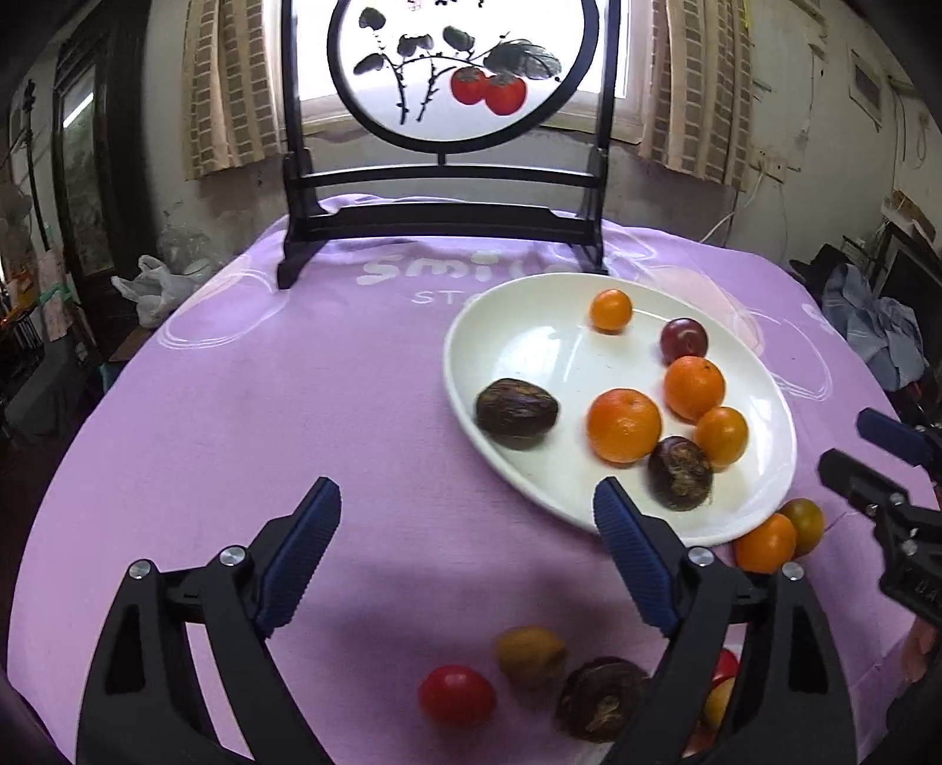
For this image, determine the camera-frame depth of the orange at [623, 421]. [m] ~0.175 m.
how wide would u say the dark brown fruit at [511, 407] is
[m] ~0.031 m.
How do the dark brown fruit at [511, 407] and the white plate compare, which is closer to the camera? The dark brown fruit.
